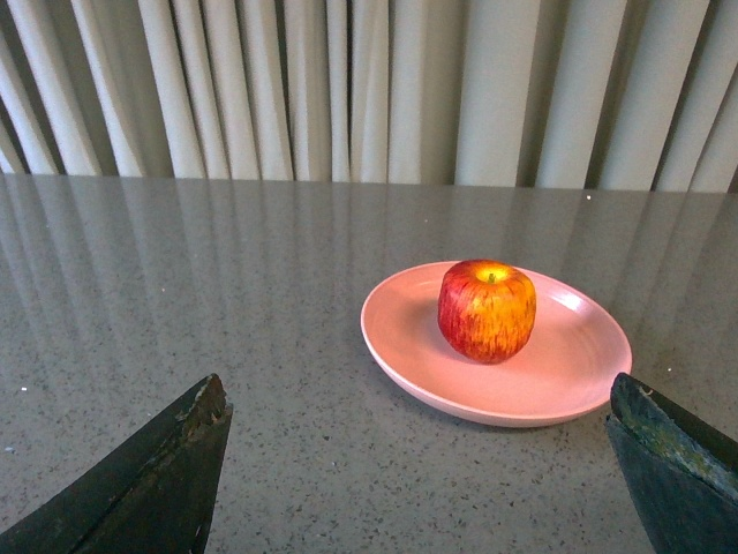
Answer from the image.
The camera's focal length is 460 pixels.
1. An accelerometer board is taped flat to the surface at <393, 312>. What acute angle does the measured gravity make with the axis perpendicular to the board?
35°.
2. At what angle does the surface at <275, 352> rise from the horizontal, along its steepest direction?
0°.
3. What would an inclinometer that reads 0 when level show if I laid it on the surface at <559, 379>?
8°.
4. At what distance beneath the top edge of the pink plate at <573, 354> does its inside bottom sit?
24 millimeters.
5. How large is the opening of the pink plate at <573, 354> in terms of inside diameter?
185 millimeters.
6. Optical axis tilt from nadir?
62°.
